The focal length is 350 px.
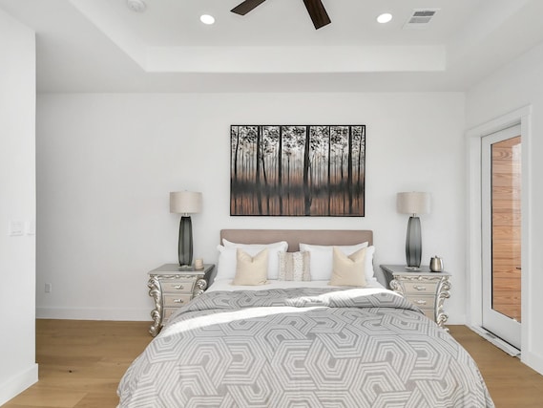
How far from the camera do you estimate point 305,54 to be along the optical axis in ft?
11.7

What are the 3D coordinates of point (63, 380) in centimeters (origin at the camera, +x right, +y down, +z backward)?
(-164, 139, -281)

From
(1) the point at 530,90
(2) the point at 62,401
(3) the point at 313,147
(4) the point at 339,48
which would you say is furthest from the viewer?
(3) the point at 313,147

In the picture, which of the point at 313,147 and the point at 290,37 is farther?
the point at 313,147

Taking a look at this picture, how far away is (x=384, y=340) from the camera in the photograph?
200 cm

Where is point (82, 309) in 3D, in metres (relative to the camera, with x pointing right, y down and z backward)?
(-2.27, 1.27, -4.30)

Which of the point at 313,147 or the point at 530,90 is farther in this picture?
the point at 313,147

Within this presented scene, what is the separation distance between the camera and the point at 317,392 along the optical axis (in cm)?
187

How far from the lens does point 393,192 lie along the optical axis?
13.6 ft

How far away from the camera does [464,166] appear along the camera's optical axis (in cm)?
409

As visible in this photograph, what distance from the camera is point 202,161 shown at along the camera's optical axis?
4273 millimetres

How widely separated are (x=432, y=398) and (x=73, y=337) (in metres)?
3.48

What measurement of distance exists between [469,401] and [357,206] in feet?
8.30

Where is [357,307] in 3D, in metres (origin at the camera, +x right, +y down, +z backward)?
(0.62, 0.75, -2.53)

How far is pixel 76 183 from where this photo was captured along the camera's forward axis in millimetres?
4325

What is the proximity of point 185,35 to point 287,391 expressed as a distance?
3.17m

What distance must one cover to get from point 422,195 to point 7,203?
371 cm

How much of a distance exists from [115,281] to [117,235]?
1.81 ft

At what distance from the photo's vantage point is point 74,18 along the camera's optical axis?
262cm

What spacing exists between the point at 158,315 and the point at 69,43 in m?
2.67

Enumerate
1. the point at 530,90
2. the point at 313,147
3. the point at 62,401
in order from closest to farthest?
1. the point at 62,401
2. the point at 530,90
3. the point at 313,147

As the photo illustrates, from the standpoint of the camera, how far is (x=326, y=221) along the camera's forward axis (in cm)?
418

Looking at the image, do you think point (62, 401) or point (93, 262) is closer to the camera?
point (62, 401)
